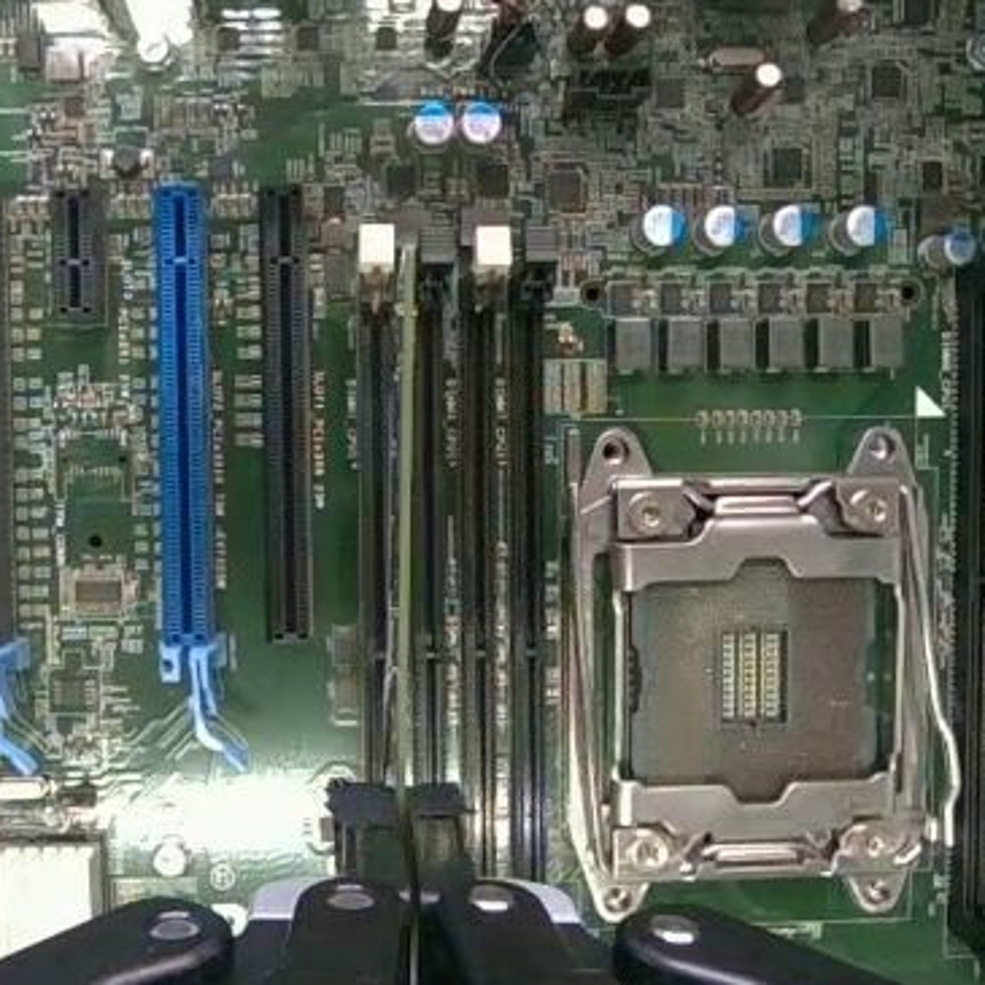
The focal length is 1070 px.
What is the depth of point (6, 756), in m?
0.220
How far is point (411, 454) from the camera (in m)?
0.218
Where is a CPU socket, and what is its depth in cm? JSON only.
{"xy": [754, 713], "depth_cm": 22.1}
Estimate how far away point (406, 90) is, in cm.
21.7
